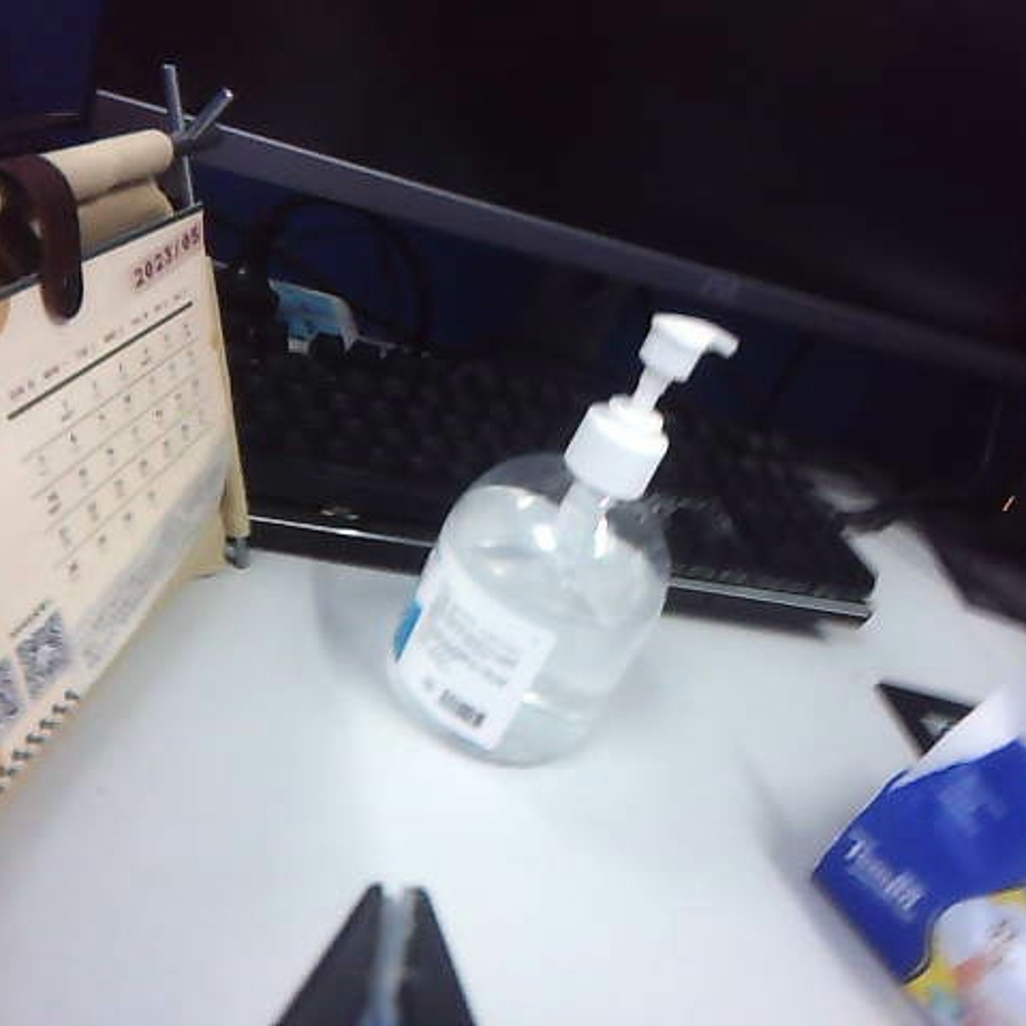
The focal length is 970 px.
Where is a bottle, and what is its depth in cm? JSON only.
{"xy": [541, 588], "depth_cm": 32.5}
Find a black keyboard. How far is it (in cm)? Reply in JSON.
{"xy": [366, 439], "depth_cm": 43.8}
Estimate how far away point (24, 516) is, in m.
0.24
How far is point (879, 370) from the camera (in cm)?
74.0
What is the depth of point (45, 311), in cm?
24.5
